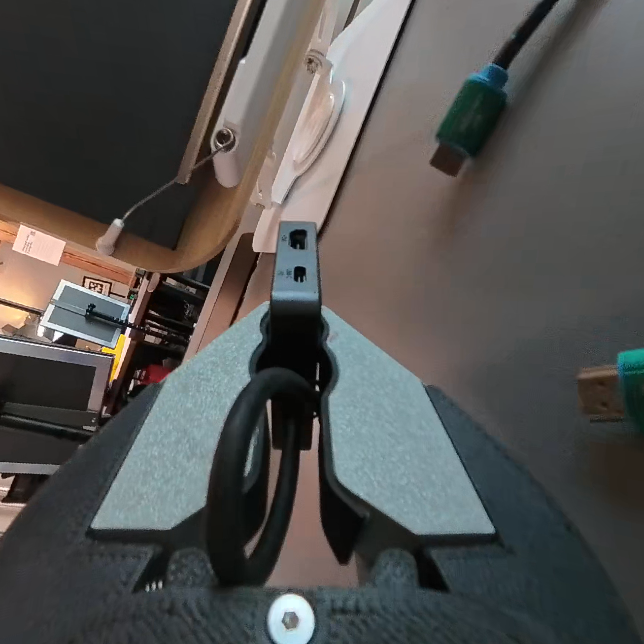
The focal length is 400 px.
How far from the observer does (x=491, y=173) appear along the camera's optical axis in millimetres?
174

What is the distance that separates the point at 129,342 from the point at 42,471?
1.438 metres

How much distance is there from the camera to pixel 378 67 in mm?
302

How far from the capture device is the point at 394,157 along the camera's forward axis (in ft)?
0.810

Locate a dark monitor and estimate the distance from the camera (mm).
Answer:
(27, 26), 226 mm

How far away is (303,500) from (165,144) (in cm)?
20.5

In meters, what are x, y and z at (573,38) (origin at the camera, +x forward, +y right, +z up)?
(0.163, 0.093, 0.105)

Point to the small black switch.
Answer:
(296, 271)

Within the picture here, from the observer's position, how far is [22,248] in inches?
160.45

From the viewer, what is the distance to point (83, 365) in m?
0.624

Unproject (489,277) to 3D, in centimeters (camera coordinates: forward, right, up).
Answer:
(15.5, 6.2, 1.6)

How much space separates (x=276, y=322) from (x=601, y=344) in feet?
0.293

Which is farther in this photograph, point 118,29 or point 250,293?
point 250,293

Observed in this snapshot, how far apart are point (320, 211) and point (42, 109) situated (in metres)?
0.181

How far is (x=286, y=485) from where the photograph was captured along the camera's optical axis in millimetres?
91

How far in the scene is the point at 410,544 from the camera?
0.203 ft

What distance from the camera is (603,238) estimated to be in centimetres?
12.5

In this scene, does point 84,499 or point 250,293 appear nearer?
point 84,499
